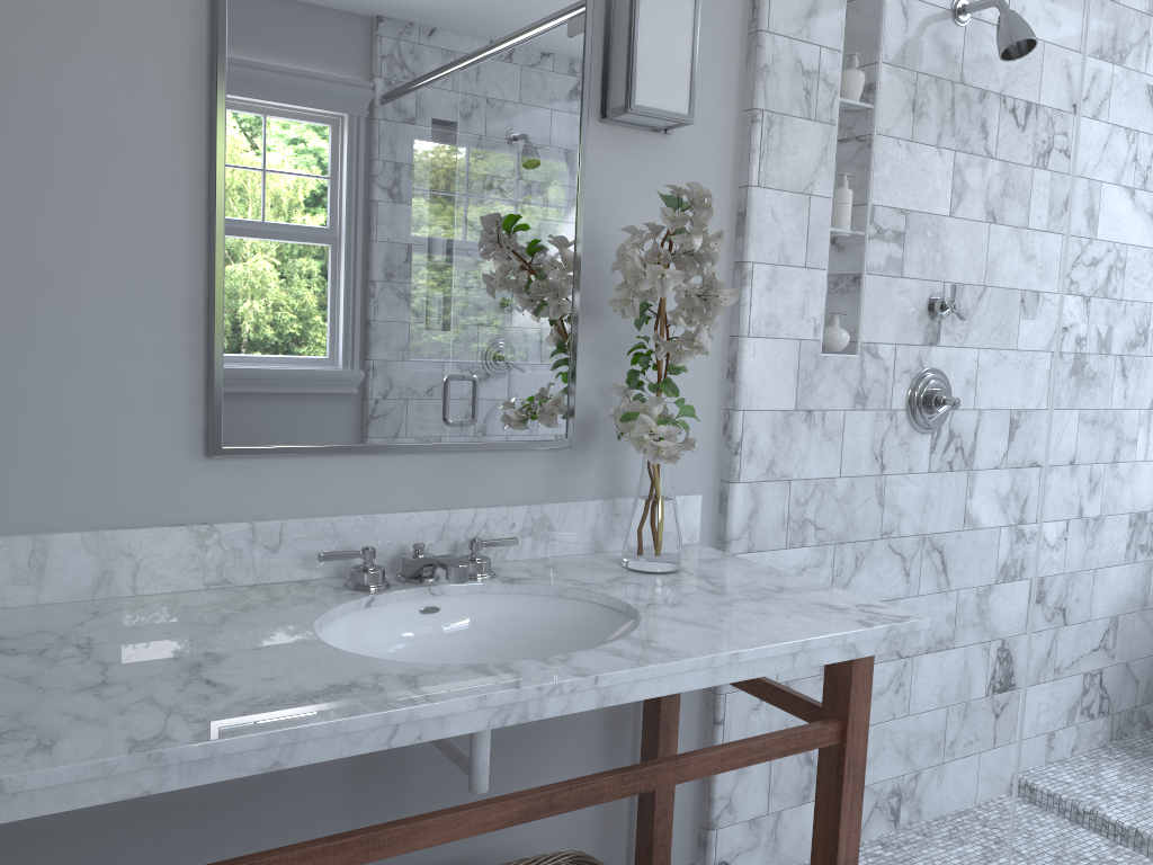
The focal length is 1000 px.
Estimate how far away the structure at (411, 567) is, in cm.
177.5
